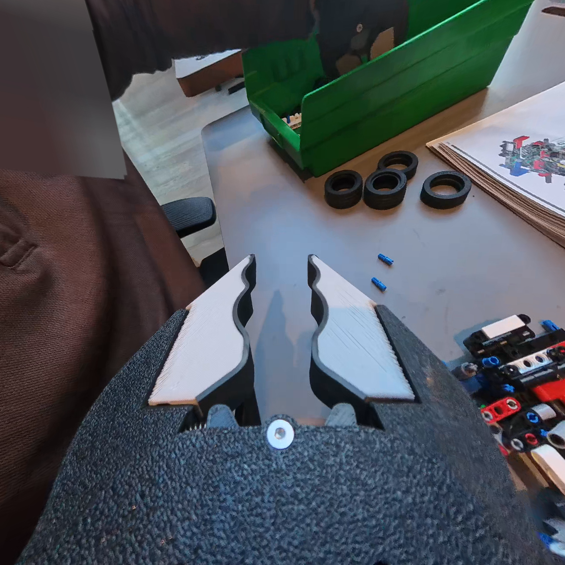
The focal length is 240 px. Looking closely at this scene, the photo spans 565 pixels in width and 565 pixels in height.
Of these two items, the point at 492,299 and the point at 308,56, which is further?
the point at 308,56

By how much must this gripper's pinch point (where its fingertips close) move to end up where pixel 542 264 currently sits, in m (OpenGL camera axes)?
(0.214, 0.001, -0.043)

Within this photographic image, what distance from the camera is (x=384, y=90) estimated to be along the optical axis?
257 millimetres

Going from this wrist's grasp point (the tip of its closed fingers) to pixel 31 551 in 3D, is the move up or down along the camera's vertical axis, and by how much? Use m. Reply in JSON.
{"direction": "down", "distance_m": 0.059}

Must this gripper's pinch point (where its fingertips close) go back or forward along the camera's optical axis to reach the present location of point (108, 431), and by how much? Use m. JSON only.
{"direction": "back", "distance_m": 0.098}

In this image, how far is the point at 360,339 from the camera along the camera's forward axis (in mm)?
80

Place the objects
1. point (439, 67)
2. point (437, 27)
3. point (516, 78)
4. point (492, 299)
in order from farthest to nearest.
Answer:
point (516, 78) → point (439, 67) → point (437, 27) → point (492, 299)

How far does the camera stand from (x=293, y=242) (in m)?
0.279

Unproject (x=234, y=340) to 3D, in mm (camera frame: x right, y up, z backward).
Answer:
(-16, -19, -79)

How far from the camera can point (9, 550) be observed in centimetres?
13.9

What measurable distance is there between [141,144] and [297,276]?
109.51 inches

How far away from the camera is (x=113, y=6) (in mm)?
237

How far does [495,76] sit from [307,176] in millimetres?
291

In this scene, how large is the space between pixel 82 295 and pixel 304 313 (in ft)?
0.579

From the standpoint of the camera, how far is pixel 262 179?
354mm

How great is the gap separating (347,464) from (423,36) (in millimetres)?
352

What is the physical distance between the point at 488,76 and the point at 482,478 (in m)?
0.456

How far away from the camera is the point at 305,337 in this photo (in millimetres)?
220

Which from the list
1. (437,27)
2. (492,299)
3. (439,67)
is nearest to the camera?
(492,299)

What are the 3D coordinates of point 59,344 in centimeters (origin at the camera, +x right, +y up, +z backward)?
(-14.0, -3.9, -14.9)

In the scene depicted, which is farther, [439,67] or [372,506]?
[439,67]

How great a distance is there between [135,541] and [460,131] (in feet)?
1.358

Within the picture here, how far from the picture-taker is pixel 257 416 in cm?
20.7

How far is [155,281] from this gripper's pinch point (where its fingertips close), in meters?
0.161

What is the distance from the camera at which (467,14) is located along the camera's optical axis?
23.0cm

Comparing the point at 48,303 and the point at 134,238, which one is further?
the point at 134,238

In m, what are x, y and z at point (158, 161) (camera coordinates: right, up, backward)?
(-1.053, 1.028, -2.013)
